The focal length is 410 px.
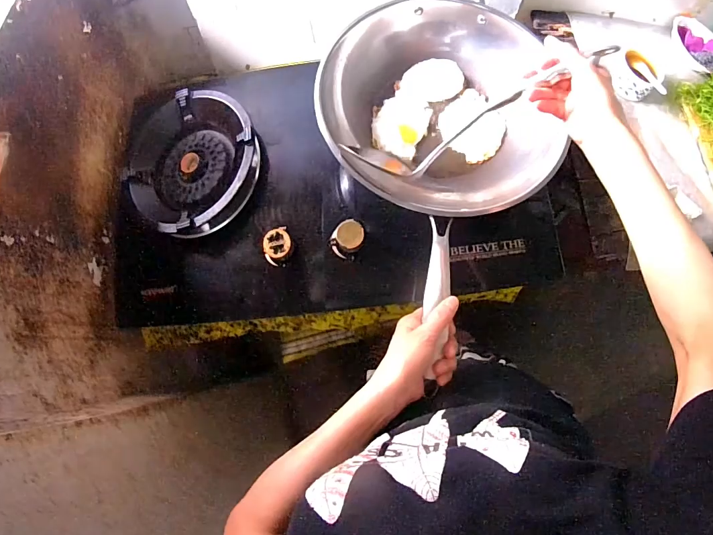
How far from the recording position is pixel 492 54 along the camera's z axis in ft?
1.638

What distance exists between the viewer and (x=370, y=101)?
1.862 ft

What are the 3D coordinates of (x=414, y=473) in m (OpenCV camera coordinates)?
(0.031, 0.129, 0.234)

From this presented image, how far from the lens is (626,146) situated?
289mm

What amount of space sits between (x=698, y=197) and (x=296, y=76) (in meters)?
0.808

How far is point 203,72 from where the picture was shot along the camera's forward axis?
77.8 cm

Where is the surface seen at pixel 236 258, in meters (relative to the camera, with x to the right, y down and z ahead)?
(-0.194, -0.012, 0.643)

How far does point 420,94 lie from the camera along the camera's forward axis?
592 millimetres

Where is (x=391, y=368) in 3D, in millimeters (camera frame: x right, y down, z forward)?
(32, 99, 394)

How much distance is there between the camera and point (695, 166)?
55.1 centimetres

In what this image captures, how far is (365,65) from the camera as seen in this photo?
0.500 m

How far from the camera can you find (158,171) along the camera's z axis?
631mm

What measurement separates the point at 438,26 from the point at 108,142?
628 mm

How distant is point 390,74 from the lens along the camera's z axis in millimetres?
559
